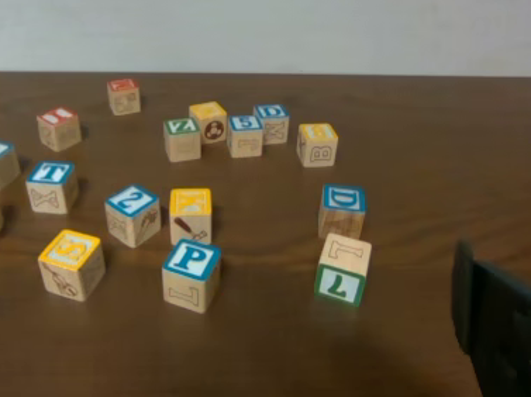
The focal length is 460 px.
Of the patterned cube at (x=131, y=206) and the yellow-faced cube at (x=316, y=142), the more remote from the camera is the yellow-faced cube.
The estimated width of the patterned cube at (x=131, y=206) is 43 mm.
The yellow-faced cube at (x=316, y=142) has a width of 35 mm.
